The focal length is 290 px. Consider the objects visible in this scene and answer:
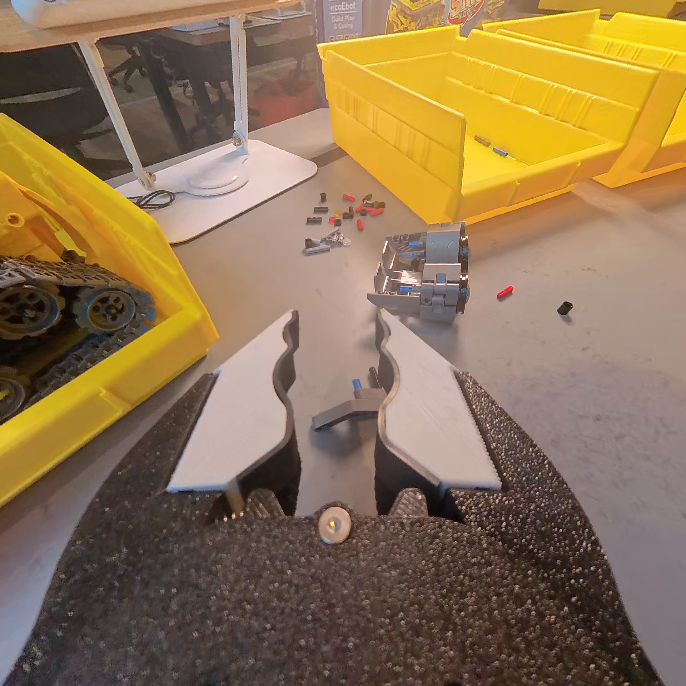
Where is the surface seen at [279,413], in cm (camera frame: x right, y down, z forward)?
(-1.8, 1.9, 7.9)

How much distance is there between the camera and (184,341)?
17.0 centimetres

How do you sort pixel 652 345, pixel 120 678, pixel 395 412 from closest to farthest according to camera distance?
1. pixel 120 678
2. pixel 395 412
3. pixel 652 345

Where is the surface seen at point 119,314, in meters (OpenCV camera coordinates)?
(-0.165, -0.021, 0.213)

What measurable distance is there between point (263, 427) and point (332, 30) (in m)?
0.619

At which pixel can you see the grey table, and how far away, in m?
(556, 408), 0.184 m

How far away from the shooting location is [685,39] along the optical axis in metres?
0.369

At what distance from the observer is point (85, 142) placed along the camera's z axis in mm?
1840

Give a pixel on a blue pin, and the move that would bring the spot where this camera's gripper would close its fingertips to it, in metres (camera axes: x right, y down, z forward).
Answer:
(357, 384), offset (0.009, 0.041, 0.031)

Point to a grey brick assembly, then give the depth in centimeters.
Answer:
[427, 274], 19.7 centimeters

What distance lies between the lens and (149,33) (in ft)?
4.344

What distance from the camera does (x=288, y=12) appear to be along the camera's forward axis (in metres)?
1.307

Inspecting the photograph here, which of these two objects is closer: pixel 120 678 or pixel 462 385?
pixel 120 678

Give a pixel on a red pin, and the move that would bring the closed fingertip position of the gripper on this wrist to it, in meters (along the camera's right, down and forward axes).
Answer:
(505, 292), offset (0.134, -0.028, 0.086)

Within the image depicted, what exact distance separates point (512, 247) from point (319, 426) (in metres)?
0.251

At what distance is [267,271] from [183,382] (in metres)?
0.123

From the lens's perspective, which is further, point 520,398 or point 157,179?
point 157,179

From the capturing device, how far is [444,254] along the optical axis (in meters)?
0.221

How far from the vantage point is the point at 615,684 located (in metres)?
0.037

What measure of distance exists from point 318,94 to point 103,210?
507mm

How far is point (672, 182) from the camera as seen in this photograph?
34.0 cm
